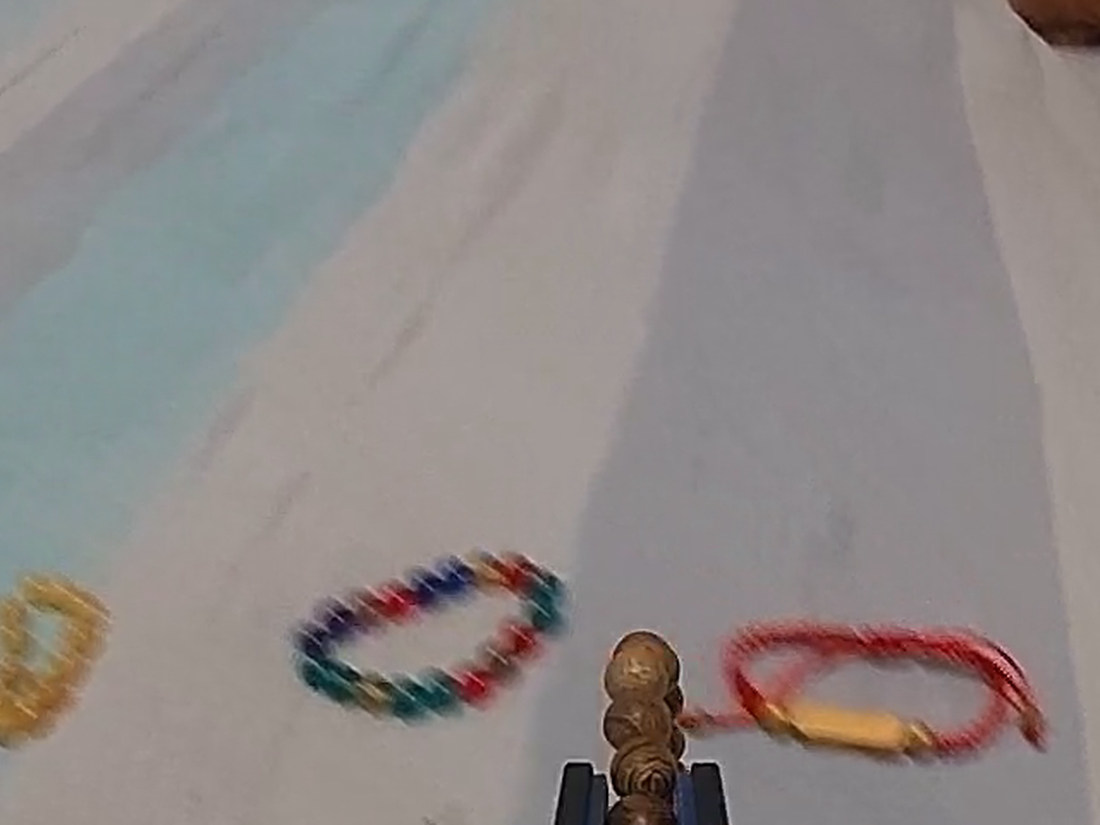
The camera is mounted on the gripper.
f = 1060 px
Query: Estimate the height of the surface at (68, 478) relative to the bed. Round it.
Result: 0 cm
